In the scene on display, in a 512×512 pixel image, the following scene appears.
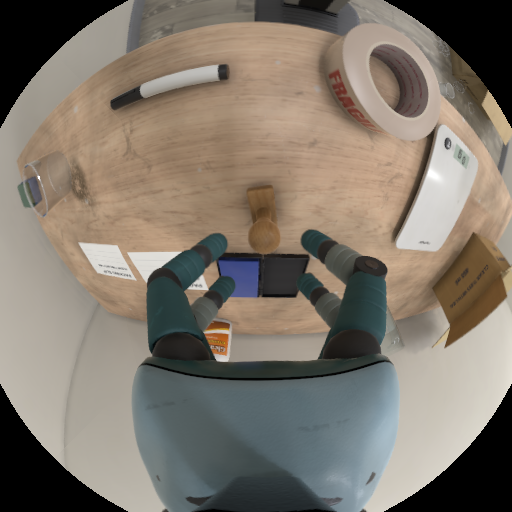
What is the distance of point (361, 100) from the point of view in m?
0.078

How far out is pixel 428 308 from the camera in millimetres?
480

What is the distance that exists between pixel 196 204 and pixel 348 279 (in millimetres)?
192

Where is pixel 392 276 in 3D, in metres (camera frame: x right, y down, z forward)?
(0.309, 0.046, 0.303)

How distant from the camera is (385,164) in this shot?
15.1 centimetres

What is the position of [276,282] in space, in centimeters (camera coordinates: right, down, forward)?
(3.7, 4.8, 30.7)

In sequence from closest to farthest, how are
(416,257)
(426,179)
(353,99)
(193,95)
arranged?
(353,99) < (193,95) < (426,179) < (416,257)

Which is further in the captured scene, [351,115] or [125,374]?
[125,374]

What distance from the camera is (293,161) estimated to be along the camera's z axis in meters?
0.165

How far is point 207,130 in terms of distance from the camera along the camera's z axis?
0.141 meters

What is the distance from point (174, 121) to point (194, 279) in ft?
0.556

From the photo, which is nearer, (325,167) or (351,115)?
(351,115)

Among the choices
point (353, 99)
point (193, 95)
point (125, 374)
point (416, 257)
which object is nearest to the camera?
point (353, 99)

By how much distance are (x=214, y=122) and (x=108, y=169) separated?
16.4 centimetres

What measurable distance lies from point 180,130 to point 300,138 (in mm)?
128

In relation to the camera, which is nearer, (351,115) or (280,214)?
(351,115)

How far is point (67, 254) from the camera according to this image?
27.3 centimetres

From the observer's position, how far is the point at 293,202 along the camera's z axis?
201 mm

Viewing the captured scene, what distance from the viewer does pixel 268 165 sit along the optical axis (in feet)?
0.556

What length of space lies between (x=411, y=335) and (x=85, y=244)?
1.092 m

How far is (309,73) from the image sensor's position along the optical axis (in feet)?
0.305

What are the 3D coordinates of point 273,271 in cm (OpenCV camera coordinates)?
(2.9, 2.6, 28.6)

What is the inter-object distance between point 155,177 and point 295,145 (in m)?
0.169
